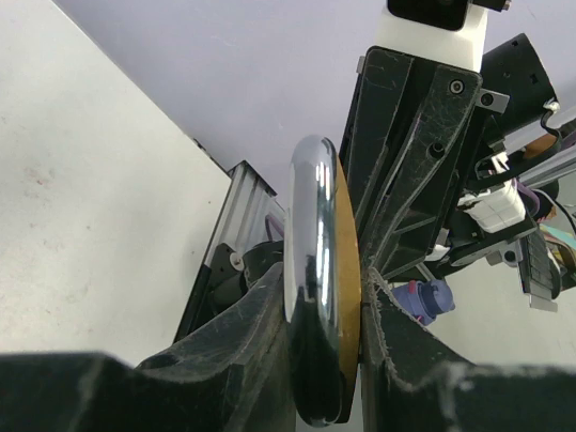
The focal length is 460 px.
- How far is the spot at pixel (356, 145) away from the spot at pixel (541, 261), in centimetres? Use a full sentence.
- The direct distance between the spot at pixel (356, 145) and the spot at pixel (541, 261) works out to 73.2 cm.
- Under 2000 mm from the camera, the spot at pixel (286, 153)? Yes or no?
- Yes.
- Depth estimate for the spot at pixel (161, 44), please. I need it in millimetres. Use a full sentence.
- Looking through the camera, the spot at pixel (161, 44) is about 742 mm away.
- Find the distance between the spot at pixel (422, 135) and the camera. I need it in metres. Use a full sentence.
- The spot at pixel (422, 135) appears at a camera distance of 0.214 m.
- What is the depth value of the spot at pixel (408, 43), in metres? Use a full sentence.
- The spot at pixel (408, 43) appears at a camera distance of 0.238 m.
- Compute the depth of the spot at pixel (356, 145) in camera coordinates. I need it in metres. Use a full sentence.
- The spot at pixel (356, 145) is at a depth of 0.220 m.
